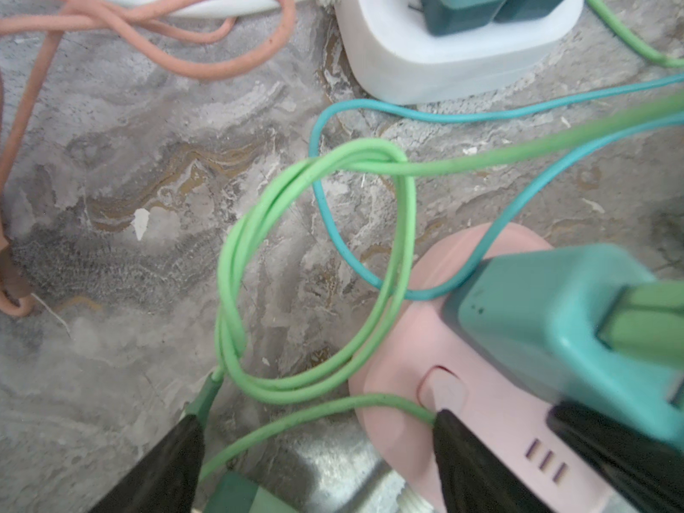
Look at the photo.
Q1. Is the gripper to the right or left of the green plug @ (657, 330) in the image?
A1. Left.

Q2. Which way must the teal plug @ (529, 311) move to reach the green plug @ (657, 330), left or right?
A2. Right.

Q3. Considering only up and down in the image, which one takes the gripper toward the green plug @ (657, 330)?
A3. Up.

